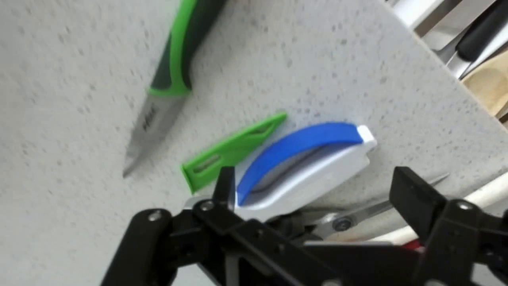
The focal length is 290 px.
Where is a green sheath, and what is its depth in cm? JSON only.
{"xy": [234, 151], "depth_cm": 22.4}
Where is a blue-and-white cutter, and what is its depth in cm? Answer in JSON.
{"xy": [321, 180], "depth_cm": 22.7}
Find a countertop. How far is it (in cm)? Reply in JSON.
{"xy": [60, 222], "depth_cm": 26.2}
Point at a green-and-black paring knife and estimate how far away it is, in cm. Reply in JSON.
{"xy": [170, 87], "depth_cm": 18.2}
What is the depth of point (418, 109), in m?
0.213
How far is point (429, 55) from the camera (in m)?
0.189
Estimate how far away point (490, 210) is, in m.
0.274
